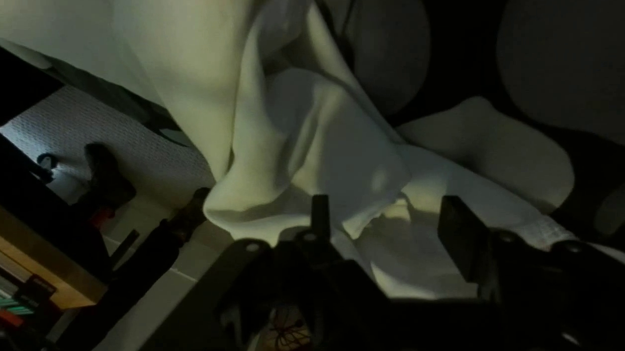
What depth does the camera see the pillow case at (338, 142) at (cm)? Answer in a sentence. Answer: The camera is separated from the pillow case at (338, 142) by 16.7cm.
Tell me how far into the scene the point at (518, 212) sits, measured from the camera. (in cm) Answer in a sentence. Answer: From where the picture was taken, the point at (518, 212) is about 17.8cm away.
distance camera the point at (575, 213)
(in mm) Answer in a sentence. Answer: The range from the camera to the point at (575, 213) is 183mm.
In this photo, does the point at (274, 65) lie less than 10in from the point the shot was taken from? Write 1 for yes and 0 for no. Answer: 1
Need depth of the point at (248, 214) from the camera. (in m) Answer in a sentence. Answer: The point at (248, 214) appears at a camera distance of 0.174m.
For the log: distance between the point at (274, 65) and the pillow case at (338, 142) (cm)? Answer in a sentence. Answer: The segment joining the point at (274, 65) and the pillow case at (338, 142) has a length of 4.4cm.
